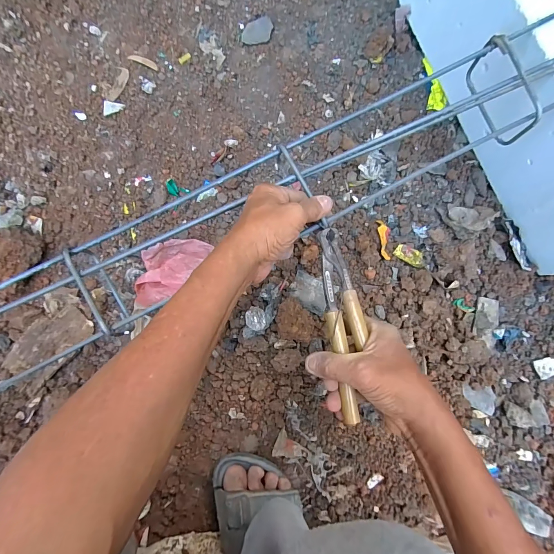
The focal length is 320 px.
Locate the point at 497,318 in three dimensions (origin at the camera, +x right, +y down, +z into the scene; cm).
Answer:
(39.2, 7.5, 57.4)

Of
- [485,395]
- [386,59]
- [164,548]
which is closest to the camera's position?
[164,548]

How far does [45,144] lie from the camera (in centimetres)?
60.9

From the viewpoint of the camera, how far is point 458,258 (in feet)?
1.788

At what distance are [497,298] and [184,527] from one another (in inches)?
25.80

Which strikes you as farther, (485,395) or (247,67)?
(247,67)

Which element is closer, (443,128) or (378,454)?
(378,454)

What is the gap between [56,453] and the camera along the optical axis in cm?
18.6

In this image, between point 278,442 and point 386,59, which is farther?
point 386,59

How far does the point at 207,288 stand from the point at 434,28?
25.29 inches

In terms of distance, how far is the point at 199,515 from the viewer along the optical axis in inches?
20.67

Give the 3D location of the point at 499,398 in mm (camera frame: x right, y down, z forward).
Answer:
(396, 217, 575)

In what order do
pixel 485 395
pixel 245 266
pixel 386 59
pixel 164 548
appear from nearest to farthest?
pixel 245 266
pixel 164 548
pixel 485 395
pixel 386 59

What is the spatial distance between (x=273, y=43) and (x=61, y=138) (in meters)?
0.443

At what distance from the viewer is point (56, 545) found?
16.9 centimetres

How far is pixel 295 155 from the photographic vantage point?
0.625 metres

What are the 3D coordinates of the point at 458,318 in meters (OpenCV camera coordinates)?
(0.323, 0.075, 0.577)

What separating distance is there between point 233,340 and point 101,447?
1.195 ft

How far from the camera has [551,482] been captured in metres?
0.554

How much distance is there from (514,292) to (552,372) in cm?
15.5

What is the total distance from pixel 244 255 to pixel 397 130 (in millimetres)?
260

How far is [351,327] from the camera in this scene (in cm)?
37.6

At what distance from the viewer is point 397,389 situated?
31.3 centimetres
